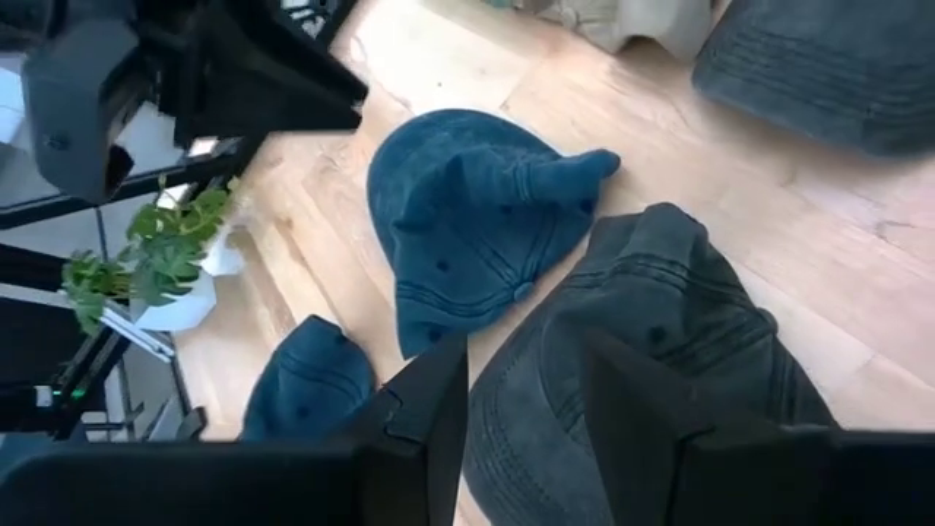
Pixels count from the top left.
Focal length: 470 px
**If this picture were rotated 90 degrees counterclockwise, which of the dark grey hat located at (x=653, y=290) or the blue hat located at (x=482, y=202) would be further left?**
the blue hat

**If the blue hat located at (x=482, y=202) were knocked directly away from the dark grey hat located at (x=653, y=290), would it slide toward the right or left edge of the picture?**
left

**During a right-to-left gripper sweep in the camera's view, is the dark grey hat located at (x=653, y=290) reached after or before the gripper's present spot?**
before

